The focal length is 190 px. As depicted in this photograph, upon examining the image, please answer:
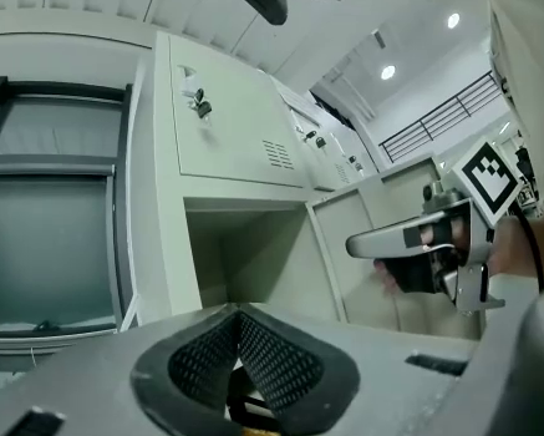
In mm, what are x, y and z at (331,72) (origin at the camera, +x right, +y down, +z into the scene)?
(1546, -3376, 3814)

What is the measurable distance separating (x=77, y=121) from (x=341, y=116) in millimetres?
5840

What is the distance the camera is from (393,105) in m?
5.050

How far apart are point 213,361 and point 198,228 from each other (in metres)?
0.394

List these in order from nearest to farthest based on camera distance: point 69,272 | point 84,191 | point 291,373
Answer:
1. point 291,373
2. point 69,272
3. point 84,191

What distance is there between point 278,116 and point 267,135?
108 mm

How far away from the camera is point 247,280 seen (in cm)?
53.9

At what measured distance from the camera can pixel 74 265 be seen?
57.5 cm

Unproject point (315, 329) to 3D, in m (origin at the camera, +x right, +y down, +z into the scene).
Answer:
(0.021, 0.050, 0.080)

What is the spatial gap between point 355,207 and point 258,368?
317 millimetres

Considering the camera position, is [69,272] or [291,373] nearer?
[291,373]

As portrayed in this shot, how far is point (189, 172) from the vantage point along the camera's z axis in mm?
214

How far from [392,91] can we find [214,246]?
7.058 meters

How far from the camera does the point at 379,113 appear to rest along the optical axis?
538.5 cm

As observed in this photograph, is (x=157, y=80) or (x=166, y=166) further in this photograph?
(x=157, y=80)

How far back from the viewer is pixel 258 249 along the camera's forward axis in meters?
0.503

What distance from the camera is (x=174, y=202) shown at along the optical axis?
0.187 m

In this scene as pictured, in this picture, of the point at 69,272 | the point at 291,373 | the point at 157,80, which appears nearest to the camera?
the point at 291,373

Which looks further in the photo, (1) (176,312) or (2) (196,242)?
(2) (196,242)

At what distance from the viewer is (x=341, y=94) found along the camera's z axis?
4.468 metres

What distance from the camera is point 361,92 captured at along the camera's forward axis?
4.711 meters

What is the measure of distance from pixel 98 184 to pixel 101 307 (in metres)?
0.634

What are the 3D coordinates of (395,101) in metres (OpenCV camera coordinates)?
(3.981, -3.521, 4.994)
